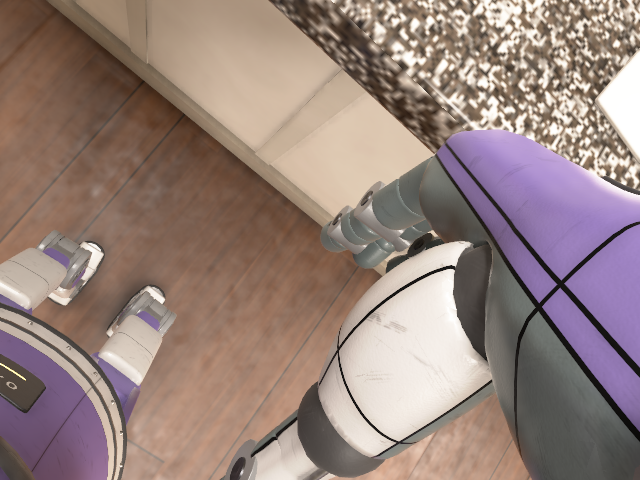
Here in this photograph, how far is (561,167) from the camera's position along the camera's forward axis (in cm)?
9.7

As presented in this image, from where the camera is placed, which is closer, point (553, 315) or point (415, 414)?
point (553, 315)

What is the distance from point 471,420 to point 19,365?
1656 millimetres

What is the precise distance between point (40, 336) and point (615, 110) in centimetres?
56.9

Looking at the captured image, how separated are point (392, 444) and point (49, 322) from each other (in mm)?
1458

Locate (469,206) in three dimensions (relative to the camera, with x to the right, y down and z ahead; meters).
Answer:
(0.030, -0.007, 0.102)

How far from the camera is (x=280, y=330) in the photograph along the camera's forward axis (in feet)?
5.068

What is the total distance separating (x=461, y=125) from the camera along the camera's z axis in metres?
0.444

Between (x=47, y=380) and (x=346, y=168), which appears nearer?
(x=47, y=380)

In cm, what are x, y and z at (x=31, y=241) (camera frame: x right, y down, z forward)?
(-76.0, 0.4, 134.0)

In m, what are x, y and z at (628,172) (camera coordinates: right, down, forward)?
(0.297, -0.065, 0.490)

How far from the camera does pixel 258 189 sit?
153.3 centimetres

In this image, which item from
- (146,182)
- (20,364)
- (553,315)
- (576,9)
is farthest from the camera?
(146,182)

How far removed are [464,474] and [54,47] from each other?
182.3 centimetres

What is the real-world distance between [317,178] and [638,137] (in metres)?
0.868

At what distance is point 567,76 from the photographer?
0.469 meters

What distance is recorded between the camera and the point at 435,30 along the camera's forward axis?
0.426 metres

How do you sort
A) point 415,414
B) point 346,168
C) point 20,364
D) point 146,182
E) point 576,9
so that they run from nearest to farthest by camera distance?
point 415,414, point 20,364, point 576,9, point 346,168, point 146,182

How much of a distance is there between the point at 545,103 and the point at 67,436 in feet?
1.533

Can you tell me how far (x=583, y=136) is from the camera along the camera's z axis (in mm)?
473

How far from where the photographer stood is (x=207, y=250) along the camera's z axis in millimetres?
1482

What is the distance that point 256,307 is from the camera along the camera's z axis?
1523 millimetres

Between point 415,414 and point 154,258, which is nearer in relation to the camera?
point 415,414
